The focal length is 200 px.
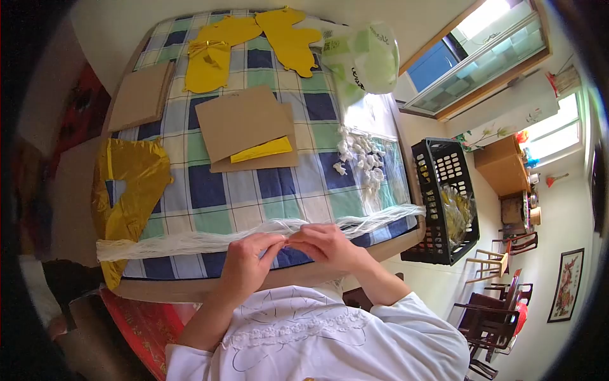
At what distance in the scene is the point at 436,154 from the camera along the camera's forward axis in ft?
2.510

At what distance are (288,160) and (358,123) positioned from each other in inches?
9.01

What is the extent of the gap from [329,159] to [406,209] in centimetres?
26.4

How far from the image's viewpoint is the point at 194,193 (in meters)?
0.344

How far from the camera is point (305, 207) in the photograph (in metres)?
0.416

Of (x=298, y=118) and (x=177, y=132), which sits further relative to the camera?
(x=298, y=118)

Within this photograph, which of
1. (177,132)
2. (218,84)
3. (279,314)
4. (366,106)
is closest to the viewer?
(279,314)

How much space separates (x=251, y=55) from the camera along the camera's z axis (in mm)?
445

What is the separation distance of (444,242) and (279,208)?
21.92 inches

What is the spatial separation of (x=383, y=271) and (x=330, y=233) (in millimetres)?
153

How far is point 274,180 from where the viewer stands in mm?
407

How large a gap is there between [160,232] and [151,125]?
0.803 feet

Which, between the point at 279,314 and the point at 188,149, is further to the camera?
the point at 188,149

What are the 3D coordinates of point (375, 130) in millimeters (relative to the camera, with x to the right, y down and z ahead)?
(192, -171, 527)

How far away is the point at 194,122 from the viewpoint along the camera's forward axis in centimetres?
36.5

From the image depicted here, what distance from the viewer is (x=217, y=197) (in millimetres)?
360

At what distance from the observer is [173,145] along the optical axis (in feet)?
1.109

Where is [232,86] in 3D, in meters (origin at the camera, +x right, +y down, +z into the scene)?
(-0.191, -0.256, 0.409)

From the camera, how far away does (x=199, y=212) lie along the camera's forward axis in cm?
34.2

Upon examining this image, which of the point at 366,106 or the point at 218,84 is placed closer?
the point at 218,84

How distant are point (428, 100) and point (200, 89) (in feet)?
7.001

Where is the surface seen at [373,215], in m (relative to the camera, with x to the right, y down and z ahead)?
(0.156, 0.064, 0.459)

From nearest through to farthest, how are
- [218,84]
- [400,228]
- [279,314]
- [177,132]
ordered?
[279,314] < [177,132] < [218,84] < [400,228]
